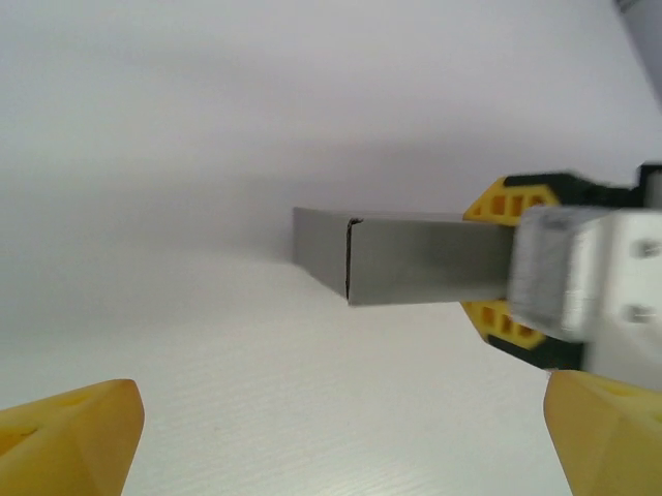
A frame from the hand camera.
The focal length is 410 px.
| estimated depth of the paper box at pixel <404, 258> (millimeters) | 169 |
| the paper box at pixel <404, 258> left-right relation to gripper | right |
